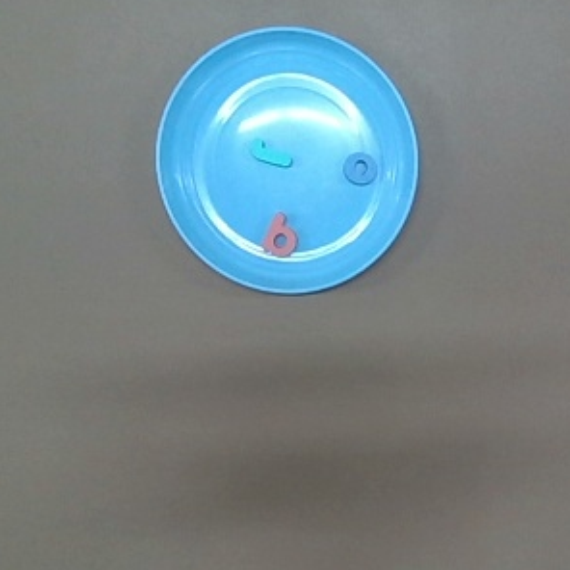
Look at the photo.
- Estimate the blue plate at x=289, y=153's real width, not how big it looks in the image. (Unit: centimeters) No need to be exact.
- 20 centimeters.
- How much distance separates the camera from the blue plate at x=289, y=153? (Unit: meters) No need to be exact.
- 0.58 meters.
